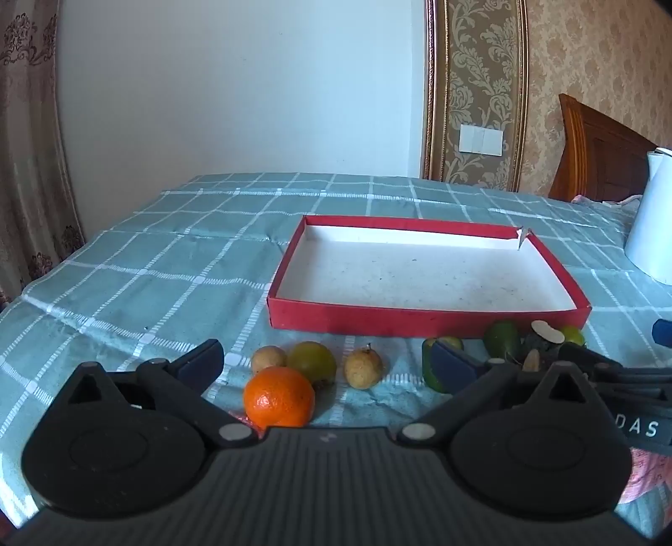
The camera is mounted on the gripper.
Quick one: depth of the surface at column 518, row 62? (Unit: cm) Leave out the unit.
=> 74.8
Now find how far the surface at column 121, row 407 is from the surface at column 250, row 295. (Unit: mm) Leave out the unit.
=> 257
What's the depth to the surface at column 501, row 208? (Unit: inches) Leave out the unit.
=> 22.1
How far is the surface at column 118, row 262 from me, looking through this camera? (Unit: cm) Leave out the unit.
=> 37.2
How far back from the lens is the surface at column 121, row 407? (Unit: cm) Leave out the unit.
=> 5.8
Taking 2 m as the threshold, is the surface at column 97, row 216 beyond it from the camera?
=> No
